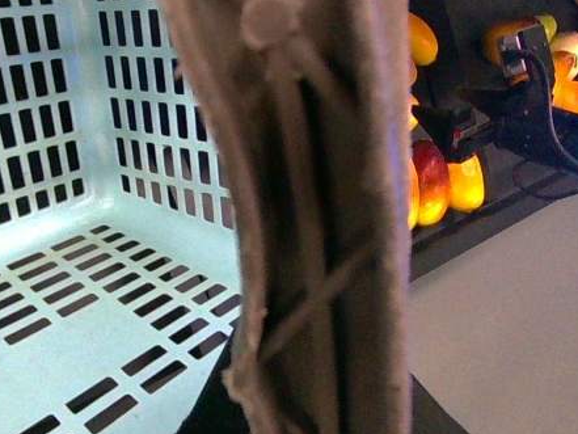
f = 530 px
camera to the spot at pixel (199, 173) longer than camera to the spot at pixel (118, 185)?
Nope.
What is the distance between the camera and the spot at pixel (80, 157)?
324 millimetres.
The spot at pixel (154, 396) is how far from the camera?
226 millimetres.
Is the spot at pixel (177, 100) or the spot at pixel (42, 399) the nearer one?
The spot at pixel (42, 399).
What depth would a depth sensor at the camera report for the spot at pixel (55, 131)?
308 millimetres.
